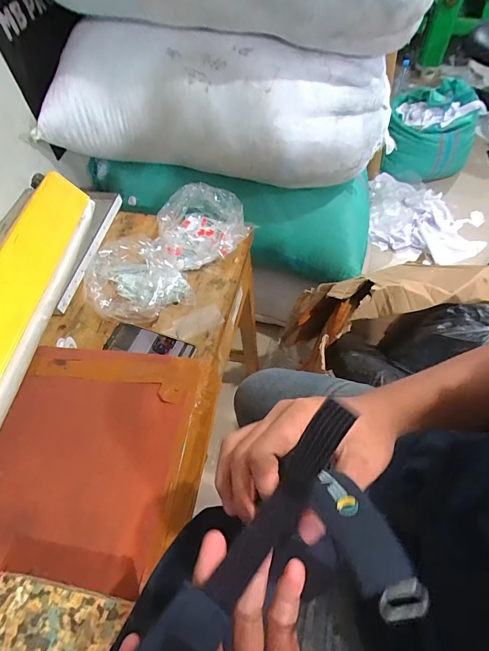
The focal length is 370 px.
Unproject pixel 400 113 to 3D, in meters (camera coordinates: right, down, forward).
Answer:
(0.721, -0.978, 1.725)

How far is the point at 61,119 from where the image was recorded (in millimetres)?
947

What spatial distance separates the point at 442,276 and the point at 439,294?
0.112 metres

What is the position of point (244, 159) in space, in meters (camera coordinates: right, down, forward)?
(-0.001, -0.440, 0.991)

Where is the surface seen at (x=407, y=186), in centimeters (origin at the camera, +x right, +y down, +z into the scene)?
(78.9, -67.4, 180.6)

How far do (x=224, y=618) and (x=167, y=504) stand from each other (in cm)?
23.3

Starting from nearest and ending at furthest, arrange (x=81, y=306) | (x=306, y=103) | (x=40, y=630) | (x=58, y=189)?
1. (x=58, y=189)
2. (x=40, y=630)
3. (x=81, y=306)
4. (x=306, y=103)

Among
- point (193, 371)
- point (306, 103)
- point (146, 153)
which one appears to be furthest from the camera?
point (146, 153)

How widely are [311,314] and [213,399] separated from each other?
661mm

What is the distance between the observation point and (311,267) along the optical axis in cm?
120.5

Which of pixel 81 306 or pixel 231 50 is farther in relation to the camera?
pixel 231 50

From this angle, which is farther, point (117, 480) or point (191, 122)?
point (191, 122)

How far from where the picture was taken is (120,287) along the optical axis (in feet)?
2.464

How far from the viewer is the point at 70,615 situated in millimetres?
338

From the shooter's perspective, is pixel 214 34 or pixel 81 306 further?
pixel 214 34

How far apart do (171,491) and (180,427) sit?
0.074 m

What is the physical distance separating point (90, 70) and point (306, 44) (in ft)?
1.697

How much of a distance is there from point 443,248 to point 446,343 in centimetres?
90.4

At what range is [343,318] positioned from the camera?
978 mm

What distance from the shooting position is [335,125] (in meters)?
0.890

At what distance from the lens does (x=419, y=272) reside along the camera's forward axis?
43.28 inches

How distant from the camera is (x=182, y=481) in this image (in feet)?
1.438

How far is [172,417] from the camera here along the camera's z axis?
0.466 metres
